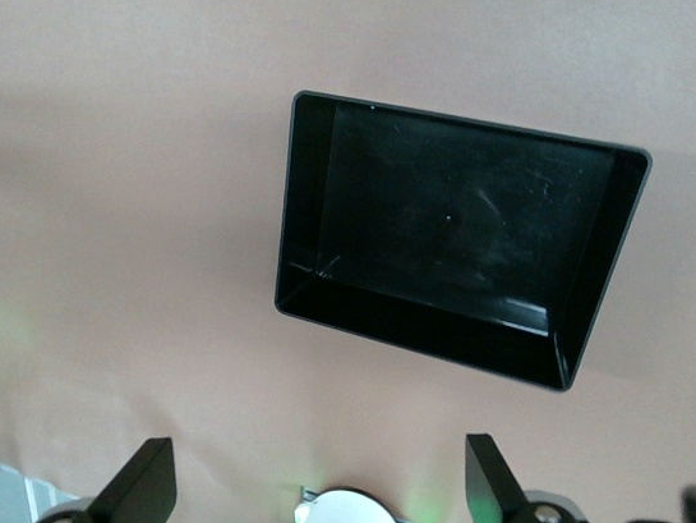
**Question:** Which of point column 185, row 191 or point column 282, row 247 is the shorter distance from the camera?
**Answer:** Point column 282, row 247 is closer to the camera.

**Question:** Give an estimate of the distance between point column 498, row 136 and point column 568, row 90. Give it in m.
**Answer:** They're about 0.079 m apart.

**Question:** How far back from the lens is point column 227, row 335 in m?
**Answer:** Around 0.721 m.

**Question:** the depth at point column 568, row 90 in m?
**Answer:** Around 0.485 m.

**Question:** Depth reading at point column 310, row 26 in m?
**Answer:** Maybe 0.545 m.

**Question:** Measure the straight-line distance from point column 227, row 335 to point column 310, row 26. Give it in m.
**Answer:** Roughly 0.429 m.

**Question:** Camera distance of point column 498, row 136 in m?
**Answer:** Approximately 0.520 m.

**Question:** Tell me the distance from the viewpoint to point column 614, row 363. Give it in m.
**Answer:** 0.555 m or so.

